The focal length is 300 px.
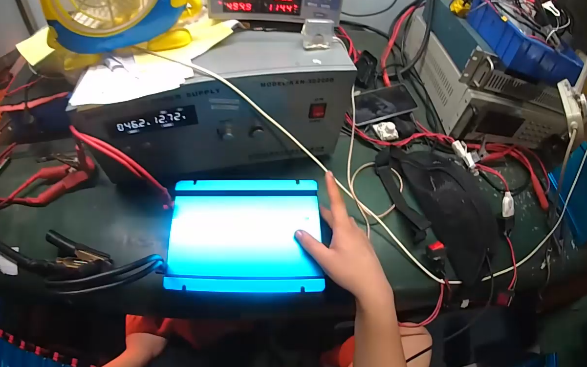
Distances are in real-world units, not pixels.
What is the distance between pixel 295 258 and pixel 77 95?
1.266 ft

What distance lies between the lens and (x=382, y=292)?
351 millimetres

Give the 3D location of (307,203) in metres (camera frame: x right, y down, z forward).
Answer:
(0.020, 0.030, 0.442)

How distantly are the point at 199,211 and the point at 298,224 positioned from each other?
0.492 ft

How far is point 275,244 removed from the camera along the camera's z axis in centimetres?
41.3

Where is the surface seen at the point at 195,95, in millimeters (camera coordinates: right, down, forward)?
(-133, -121, 384)

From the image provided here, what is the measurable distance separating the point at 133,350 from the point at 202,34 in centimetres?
55.9

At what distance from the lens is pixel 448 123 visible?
2.080ft

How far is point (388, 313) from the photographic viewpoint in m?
0.345

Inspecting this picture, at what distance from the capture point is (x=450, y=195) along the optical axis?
49.6 cm

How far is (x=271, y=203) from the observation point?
0.443m

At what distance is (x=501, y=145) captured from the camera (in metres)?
0.629

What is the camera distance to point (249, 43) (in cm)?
41.3

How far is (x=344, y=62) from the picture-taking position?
0.409 meters

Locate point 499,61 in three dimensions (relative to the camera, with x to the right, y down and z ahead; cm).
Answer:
(41.6, -25.0, 46.2)
